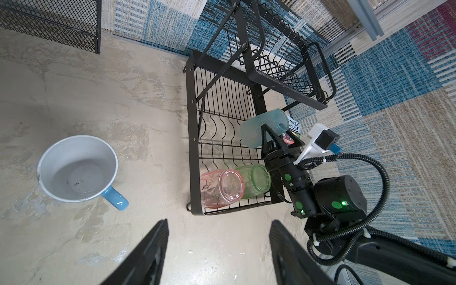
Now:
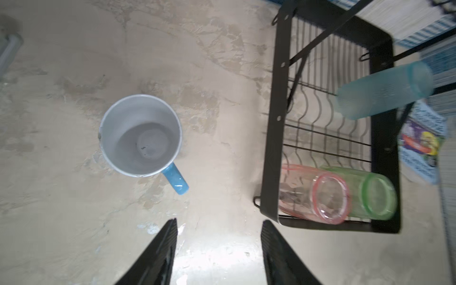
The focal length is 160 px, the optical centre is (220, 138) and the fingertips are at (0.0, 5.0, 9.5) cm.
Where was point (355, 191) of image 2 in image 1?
[248, 178]
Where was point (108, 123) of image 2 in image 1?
[44, 164]
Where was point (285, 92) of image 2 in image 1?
[196, 122]
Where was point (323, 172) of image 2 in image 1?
[225, 170]
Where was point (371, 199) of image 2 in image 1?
[256, 180]
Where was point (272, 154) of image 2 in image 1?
[194, 167]
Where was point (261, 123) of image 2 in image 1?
[184, 145]
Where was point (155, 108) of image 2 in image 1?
[89, 145]
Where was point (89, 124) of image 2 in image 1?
[5, 173]
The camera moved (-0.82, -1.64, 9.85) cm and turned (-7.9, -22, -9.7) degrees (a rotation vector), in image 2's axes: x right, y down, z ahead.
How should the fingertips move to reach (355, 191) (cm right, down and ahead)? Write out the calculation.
Same point in image 1: (248, 178)
Lens distortion: small
Corrected for the turn = (248, 178) rotated by (7.9, 22, 9.7) degrees = (311, 169)
Shift in x = 311 - 355 = -44 px
Pixels from centre = 311 - 220 = 91 px
Depth = (focal length * move right - pixels from centre * move ahead) / shift = (160 * (-0.82) - 91 * 9.85) / (-44) = (-131.2 - 896.35) / (-44) = -1027.55 / (-44) = 23.4 cm
Right of the camera ~ 19.9 cm
Down from the camera ~ 7.2 cm
From the fingertips = (right, down, depth) - fingertips = (19.9, 7.2, 23.4) - (0.0, 5.0, 9.5) = (19.9, 2.2, 13.9) cm
Would the fingertips close on that exact spot? no
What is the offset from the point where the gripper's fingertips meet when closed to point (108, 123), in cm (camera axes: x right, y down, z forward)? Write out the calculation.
Same point in image 1: (44, 164)
Lens distortion: small
Corrected for the turn = (44, 164) rotated by (7.9, 22, 9.7) degrees = (143, 120)
Shift in x = 143 - 108 = 35 px
Pixels from centre = 143 - 220 = -77 px
Depth = (focal length * move right - pixels from centre * move ahead) / shift = (160 * (-0.82) - (-77) * 9.85) / 35 = (-131.2 - (-758.45)) / 35 = 627.25 / 35 = 17.9 cm
Right of the camera = (x - centre x) * depth / focal length = (108 - 220) * 17.9 / 160 = -12.5 cm
Down from the camera = (y - centre y) * depth / focal length = (123 - 138) * 17.9 / 160 = -1.7 cm
From the fingertips = (right, down, depth) - fingertips = (-12.5, -1.7, 17.9) - (0.0, 5.0, 9.5) = (-12.5, -6.7, 8.4) cm
Would the fingertips close on that exact spot? no
